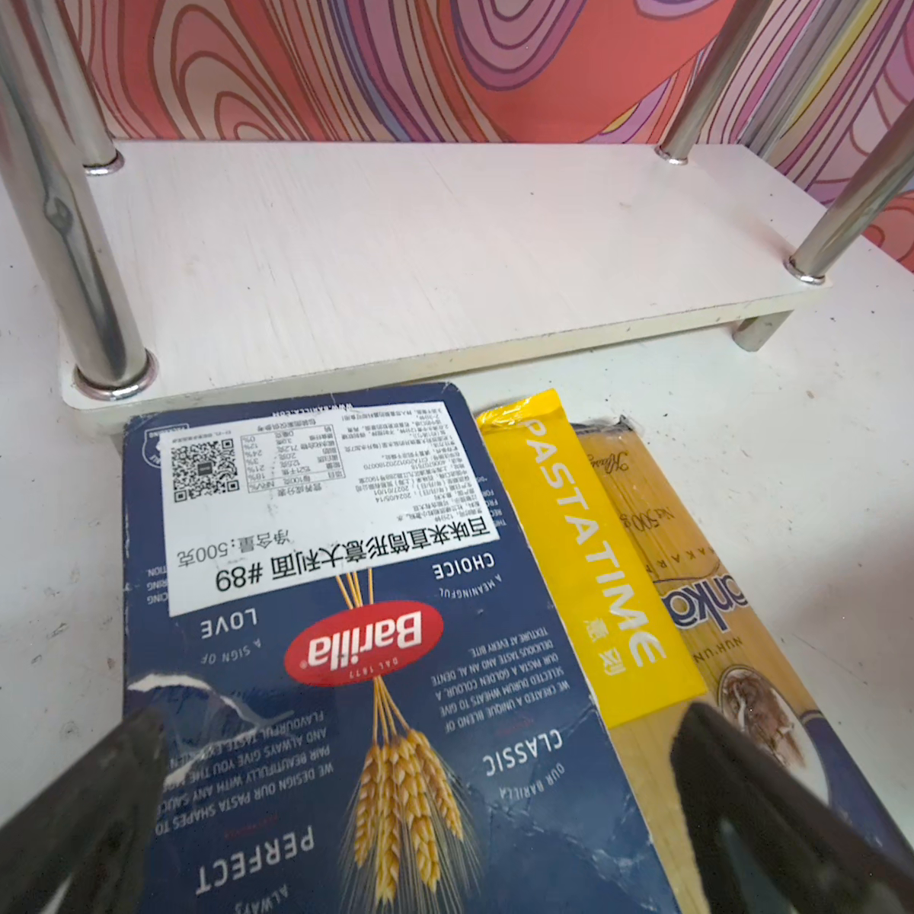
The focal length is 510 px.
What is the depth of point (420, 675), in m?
0.159
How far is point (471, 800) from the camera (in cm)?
14.5
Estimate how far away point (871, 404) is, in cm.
40.6
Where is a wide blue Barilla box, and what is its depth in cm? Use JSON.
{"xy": [394, 672], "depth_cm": 15.8}
